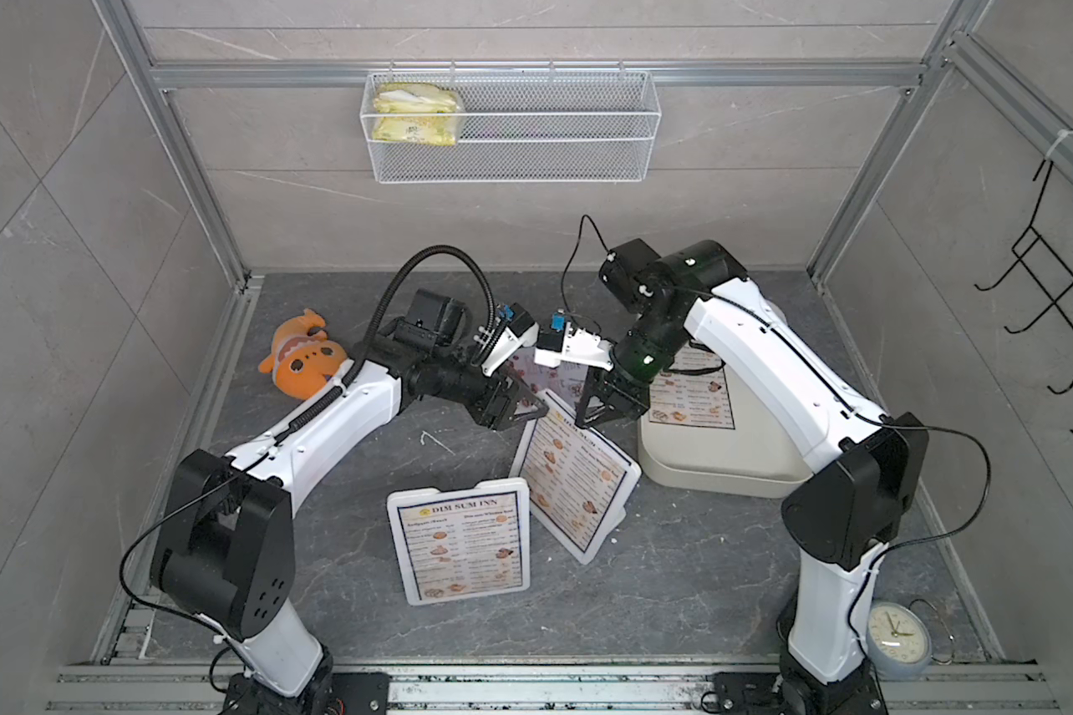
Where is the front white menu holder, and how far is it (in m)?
(460, 544), 0.765 m
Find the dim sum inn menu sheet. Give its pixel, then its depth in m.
(470, 545), 0.767 m
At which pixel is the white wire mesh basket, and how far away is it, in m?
(422, 127), 0.885 m
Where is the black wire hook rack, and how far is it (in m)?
(1033, 247), 0.773 m
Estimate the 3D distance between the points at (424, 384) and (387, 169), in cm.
46.1
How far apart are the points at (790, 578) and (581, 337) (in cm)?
48.7
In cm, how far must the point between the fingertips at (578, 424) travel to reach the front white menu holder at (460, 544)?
21.1
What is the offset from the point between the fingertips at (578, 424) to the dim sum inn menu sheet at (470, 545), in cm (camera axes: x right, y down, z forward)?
-13.6, 15.3, 0.3
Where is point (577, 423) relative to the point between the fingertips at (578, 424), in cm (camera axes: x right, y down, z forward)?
-0.3, -0.3, -0.9
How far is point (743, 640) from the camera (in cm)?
80.5
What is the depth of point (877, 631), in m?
0.770
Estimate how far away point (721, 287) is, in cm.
57.3
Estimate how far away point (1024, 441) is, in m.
0.798
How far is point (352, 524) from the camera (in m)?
0.905
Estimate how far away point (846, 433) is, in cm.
49.4
